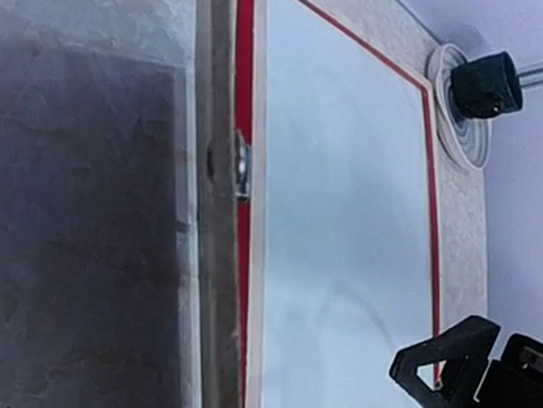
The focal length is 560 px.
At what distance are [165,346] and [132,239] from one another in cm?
7.1

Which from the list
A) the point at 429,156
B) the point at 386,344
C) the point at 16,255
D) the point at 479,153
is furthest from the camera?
the point at 479,153

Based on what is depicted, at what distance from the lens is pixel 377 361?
53.0 cm

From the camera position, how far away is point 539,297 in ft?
2.68

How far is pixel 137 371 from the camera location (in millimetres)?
320

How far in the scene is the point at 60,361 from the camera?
0.922ft

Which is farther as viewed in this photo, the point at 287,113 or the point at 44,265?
the point at 287,113

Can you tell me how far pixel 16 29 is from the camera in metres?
0.29

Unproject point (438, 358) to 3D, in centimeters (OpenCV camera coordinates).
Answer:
(8.9, 8.0, 27.6)

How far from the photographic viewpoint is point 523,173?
0.89m

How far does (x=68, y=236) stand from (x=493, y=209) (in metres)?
0.79

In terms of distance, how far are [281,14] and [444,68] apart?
354 mm

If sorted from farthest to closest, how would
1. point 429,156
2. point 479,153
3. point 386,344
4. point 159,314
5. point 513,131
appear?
point 513,131, point 479,153, point 429,156, point 386,344, point 159,314

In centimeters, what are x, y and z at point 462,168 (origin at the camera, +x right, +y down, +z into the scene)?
(28.0, -5.2, 78.2)

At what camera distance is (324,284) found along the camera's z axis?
0.48m

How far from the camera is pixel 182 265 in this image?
1.180 ft

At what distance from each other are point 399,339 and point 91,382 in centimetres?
36.6

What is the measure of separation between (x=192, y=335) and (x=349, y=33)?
0.37 m

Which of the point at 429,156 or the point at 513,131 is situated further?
the point at 513,131

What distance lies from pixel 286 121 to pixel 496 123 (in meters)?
0.62

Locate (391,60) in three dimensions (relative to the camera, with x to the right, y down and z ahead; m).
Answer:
(0.143, -0.168, 0.630)

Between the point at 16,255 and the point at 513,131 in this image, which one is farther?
the point at 513,131

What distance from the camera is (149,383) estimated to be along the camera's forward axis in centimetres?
32.5
